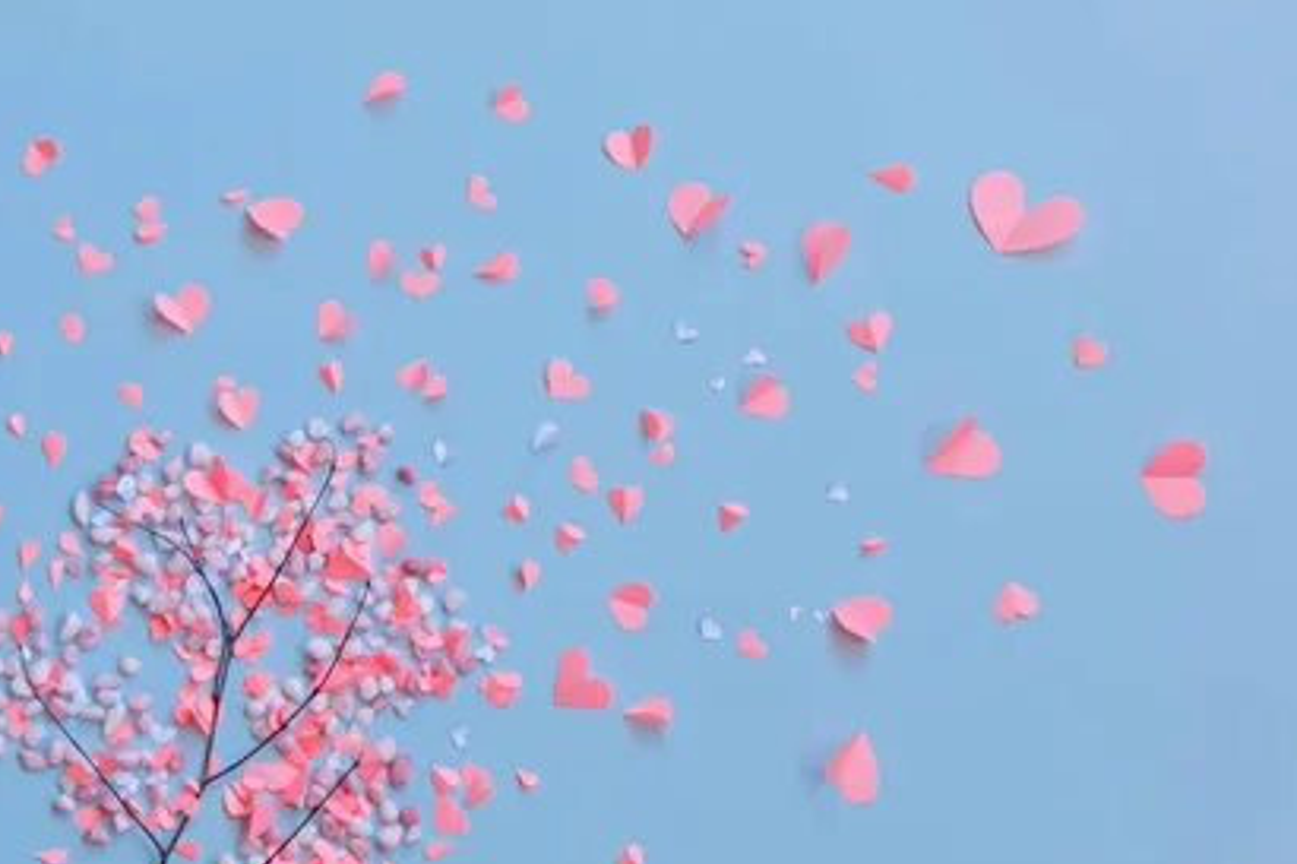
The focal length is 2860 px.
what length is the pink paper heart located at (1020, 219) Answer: 0.04 meters
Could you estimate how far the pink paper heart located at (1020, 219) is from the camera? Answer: 1.21 meters
